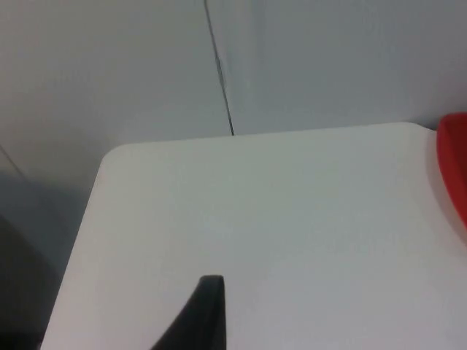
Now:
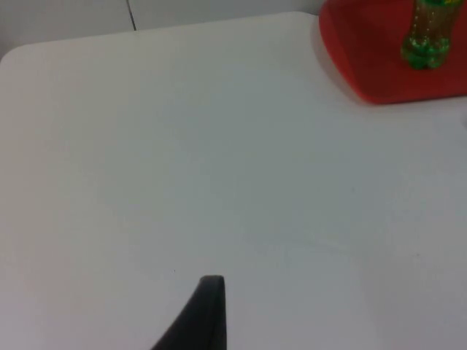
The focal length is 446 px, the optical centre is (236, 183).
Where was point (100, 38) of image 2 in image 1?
[197, 142]
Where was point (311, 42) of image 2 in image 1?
[426, 167]
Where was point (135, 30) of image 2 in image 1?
[233, 135]
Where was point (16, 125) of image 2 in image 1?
[112, 248]
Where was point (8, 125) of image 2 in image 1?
[104, 246]
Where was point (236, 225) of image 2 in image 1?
out of view
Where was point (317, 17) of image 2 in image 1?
[434, 132]
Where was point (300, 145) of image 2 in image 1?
[415, 316]
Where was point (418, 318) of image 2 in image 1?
out of view
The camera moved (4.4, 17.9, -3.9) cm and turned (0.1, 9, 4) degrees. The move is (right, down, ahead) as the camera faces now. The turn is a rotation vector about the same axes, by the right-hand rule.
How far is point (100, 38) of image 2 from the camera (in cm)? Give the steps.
In image 1: (197, 142)
Lens distortion: small
With the camera's turn undone = (197, 142) rotated by (-0.1, -9, -4) degrees = (122, 147)
Parallax in y = 147 - 38 = 109 px
Pixels from centre = 147 - 183 = -36 px
Depth = (focal length × move down - pixels from centre × move ahead) / parallax = (446 × 17.9 - (-36) × (-3.9)) / 109 = (7983.4 - 140.4) / 109 = 7843 / 109 = 72.0 cm
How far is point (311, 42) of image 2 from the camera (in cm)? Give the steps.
In image 1: (426, 167)
Lens distortion: small
With the camera's turn undone = (426, 167) rotated by (-0.1, -9, -4) degrees = (346, 158)
Parallax in y = 158 - 42 = 116 px
Pixels from centre = 158 - 183 = -25 px
Depth = (focal length × move down - pixels from centre × move ahead) / parallax = (446 × 17.9 - (-25) × (-3.9)) / 116 = (7983.4 - 97.5) / 116 = 7885.9 / 116 = 68.0 cm
